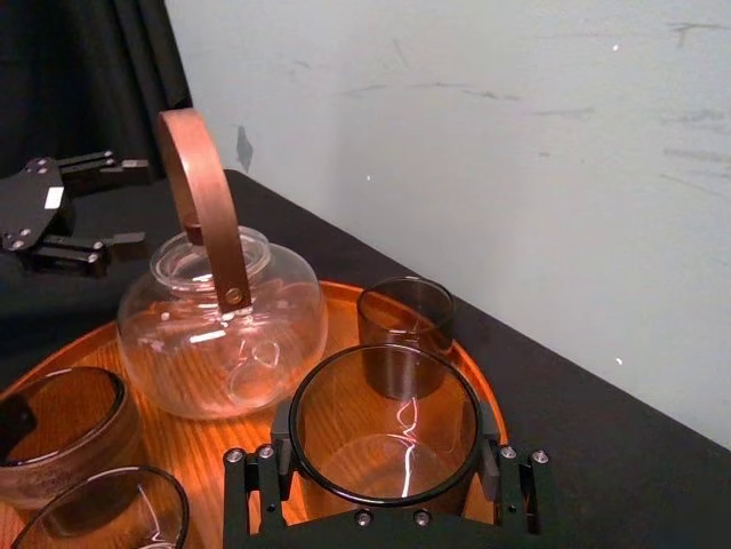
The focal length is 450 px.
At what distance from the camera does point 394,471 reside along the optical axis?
19.0cm

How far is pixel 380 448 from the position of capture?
0.199 m

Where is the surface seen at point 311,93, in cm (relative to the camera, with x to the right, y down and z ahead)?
(-7.3, -24.4, 58.0)

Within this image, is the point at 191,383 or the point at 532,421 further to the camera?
the point at 532,421

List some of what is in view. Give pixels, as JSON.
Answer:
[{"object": "glass", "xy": [383, 388]}]

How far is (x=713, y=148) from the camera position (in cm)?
25.5

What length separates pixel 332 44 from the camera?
50.9cm

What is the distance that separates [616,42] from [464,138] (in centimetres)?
14.2

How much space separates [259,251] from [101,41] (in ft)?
2.820

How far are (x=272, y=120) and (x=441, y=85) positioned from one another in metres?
0.371

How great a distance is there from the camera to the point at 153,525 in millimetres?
224

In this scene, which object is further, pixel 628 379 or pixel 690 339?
pixel 628 379

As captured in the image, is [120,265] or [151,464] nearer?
[151,464]

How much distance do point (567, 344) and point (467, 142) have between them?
19.5 cm

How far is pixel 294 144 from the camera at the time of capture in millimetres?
665

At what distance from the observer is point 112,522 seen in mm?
220

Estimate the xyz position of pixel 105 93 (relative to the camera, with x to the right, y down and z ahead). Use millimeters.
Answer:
(-557, -400, 947)

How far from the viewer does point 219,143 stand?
924mm
